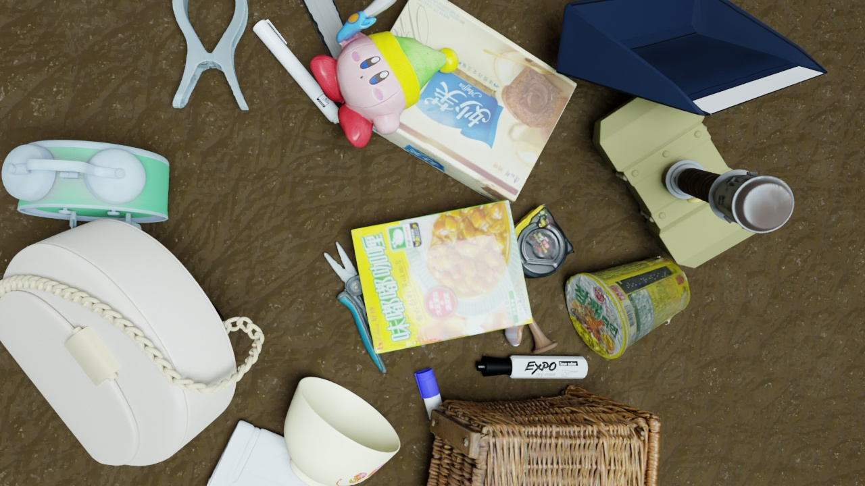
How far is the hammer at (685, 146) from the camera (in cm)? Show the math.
Opposite edges: (636, 98), (735, 245)
True size parallel to the image plane ≈ 16.4 cm
Size in pixels = √((735 - 636)² + (245 - 98)²) = 177 px
Focal length ≈ 620 px
Depth = focal length × true size / size in pixels = 620 × 16.4 / 177 = 57.4 cm
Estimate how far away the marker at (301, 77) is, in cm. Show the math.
Opposite edges: (258, 21), (338, 122)
True size parallel to the image plane ≈ 13.9 cm
Size in pixels = √((338 - 258)² + (122 - 21)²) = 129 px
Depth = focal length × true size / size in pixels = 620 × 13.9 / 129 = 66.8 cm
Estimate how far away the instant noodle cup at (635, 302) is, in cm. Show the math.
Opposite edges: (571, 320), (690, 295)
True size parallel to the image plane ≈ 13.6 cm
Size in pixels = √((690 - 571)² + (320 - 295)²) = 122 px
Depth = focal length × true size / size in pixels = 620 × 13.6 / 122 = 69.1 cm
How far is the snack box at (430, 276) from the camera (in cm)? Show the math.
Opposite edges: (361, 288), (520, 257)
True size parallel to the image plane ≈ 16.9 cm
Size in pixels = √((520 - 361)² + (288 - 257)²) = 162 px
Depth = focal length × true size / size in pixels = 620 × 16.9 / 162 = 64.7 cm
